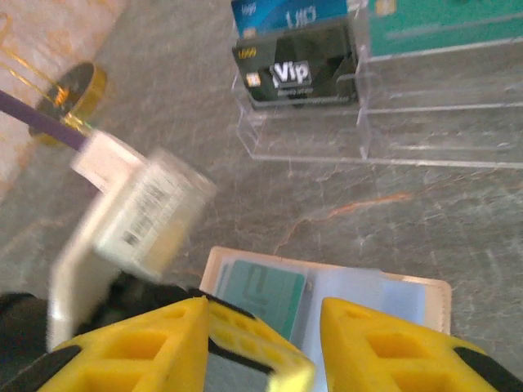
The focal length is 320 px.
- How far above or below the gripper's pointing line does the green card seen at (441, 20) sit in the in-hand camera?
- up 8.2 cm
- Please report the left/right offset of the blue card seen at (286, 12) from the gripper.
- right 1.4 cm
- Tell me the sideways distance I'd have to cover to line up with the black card seen at (294, 77).
- right 2.1 cm
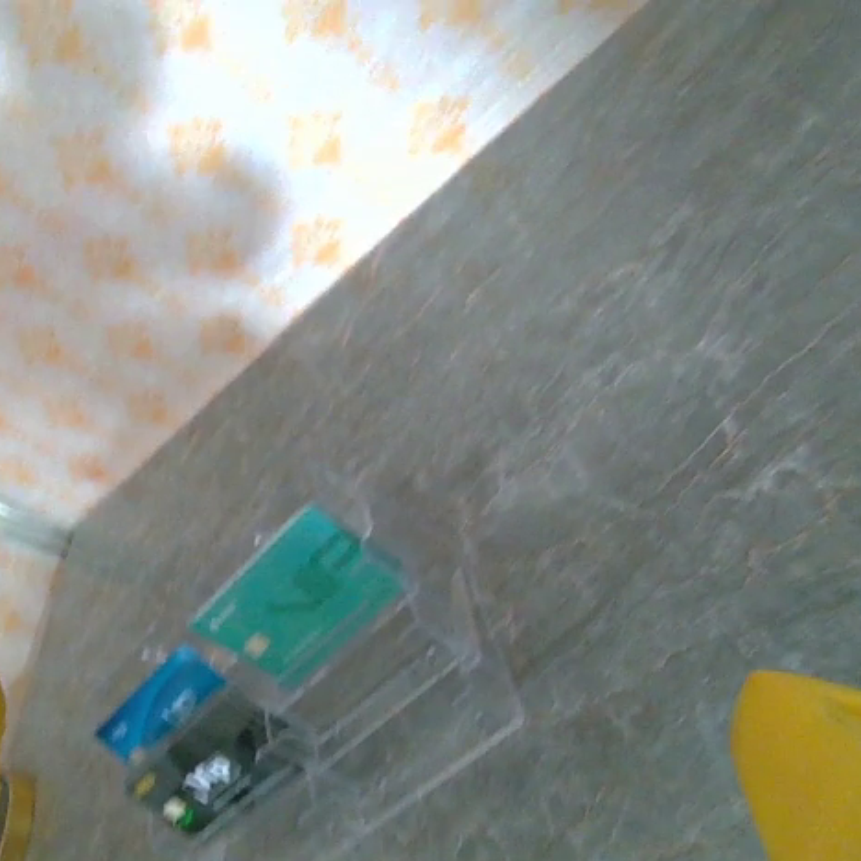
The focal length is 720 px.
- How far above or below the gripper's pointing line does the dark card seen at (206, 773) sit in the in-hand camera?
- down 22.9 cm
- Please report the left/right offset of the dark card seen at (206, 773) from the gripper.
- left 8.0 cm
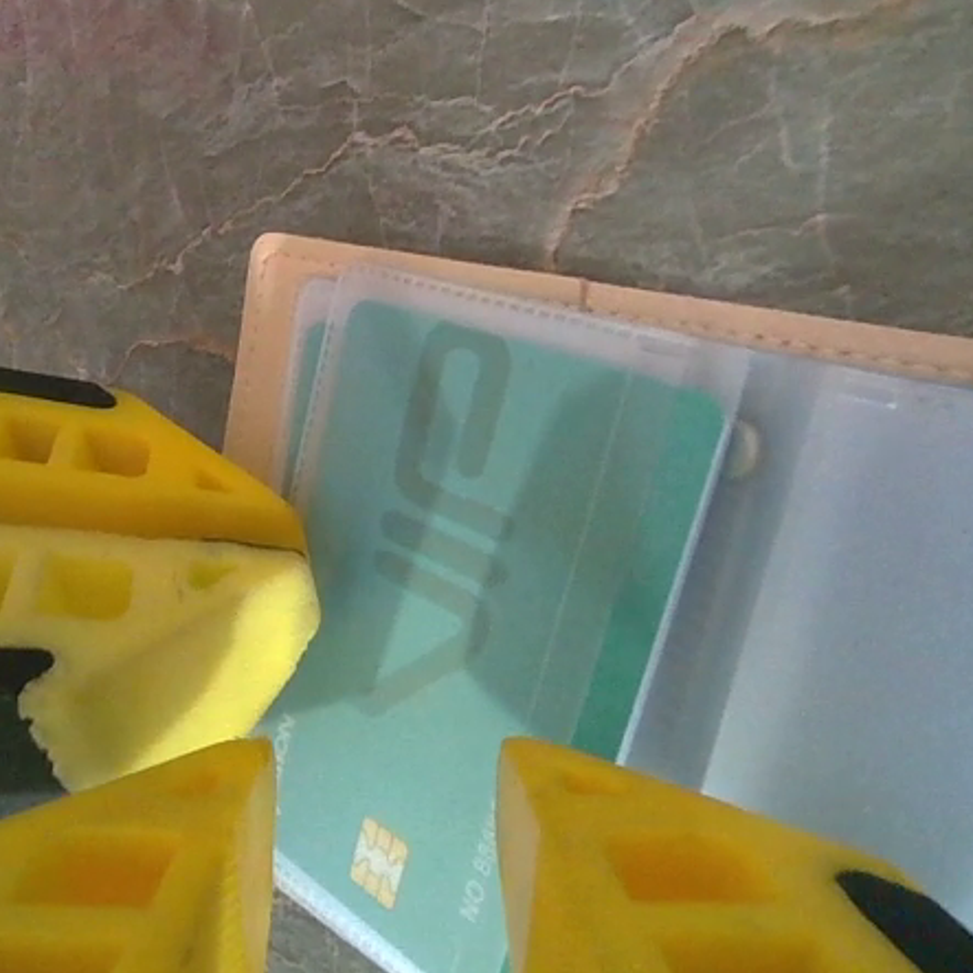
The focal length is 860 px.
- How far above or below the gripper's pointing line does the holder seen at (906, 596) sit in the in-hand camera?
- up 2.2 cm
- Please report the left/right offset of the holder seen at (906, 596) from the gripper.
- right 5.2 cm
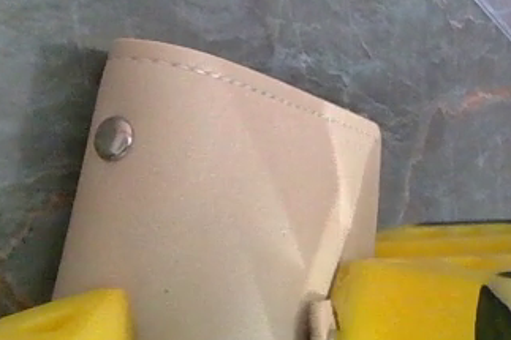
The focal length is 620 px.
- How far above or below the gripper's pointing line does the card holder seen at (217, 226) sit in the in-hand camera?
- up 0.8 cm
- Please report the left/right offset of the card holder seen at (217, 226) from the gripper.
- left 1.5 cm
